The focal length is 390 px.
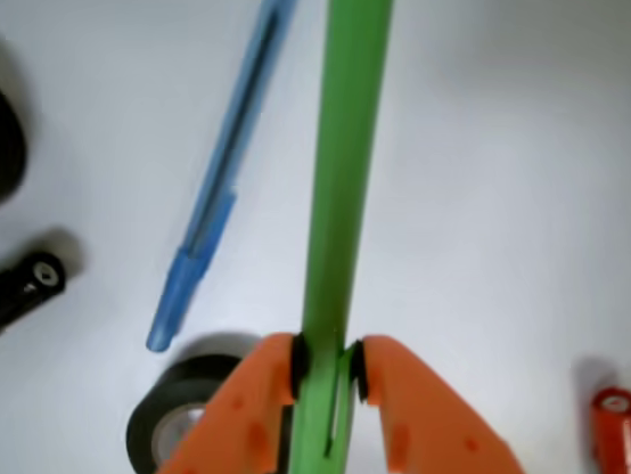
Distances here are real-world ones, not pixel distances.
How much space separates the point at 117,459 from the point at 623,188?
0.776 ft

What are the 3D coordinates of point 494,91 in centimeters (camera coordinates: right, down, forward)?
(5.9, -4.8, 12.6)

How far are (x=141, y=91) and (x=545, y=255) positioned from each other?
0.510ft

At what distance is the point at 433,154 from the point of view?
13.4cm

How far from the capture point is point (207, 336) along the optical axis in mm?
162

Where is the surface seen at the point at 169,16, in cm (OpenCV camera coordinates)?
(-4.7, -7.1, 13.1)

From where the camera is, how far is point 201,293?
0.158 metres

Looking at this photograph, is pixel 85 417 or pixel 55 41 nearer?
pixel 55 41

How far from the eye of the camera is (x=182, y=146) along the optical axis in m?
0.143

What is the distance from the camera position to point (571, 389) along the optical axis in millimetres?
152

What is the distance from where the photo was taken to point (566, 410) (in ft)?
0.506

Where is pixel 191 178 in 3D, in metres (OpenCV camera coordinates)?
(-0.045, -0.021, 0.146)

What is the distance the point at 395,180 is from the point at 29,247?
142 millimetres

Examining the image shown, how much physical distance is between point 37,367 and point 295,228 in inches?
5.00

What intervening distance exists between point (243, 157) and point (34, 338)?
11.7cm

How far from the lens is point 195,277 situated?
0.504 feet

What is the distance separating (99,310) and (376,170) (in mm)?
123

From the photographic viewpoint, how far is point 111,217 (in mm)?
153

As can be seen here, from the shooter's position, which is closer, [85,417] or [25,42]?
[25,42]

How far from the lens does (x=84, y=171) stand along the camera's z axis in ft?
0.488
